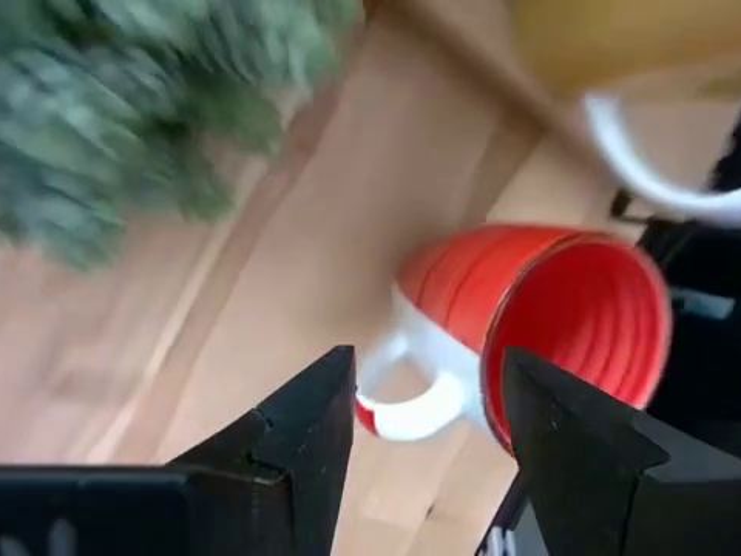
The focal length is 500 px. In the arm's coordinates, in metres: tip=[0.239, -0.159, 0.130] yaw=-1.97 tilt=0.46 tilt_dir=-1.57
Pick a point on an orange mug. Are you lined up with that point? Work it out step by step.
Orange mug: at (547, 291)
Where the gripper would land: (289, 276)
Gap right in the picture ≈ 0.097 m
Gap up in the picture ≈ -0.004 m
Picture right, in the arm's axes = (cos(yaw), sin(yaw)) = (cos(-1.97), sin(-1.97)) = (-0.389, -0.921)
Picture up, in the arm's axes = (-sin(yaw), cos(yaw)) = (0.921, -0.389)
Move = gap right · picture right + gap up · picture up = 0.097 · (-0.389, -0.921) + (-0.004) · (0.921, -0.389) = (-0.041, -0.088) m
Goal = tip + move = (0.239, -0.159) + (-0.041, -0.088) = (0.198, -0.247) m
Distance to move = √((-0.041)² + (-0.088)²) = 0.097 m
Lined up (within 0.02 m)? 0.097 ≥ 0.02, so no
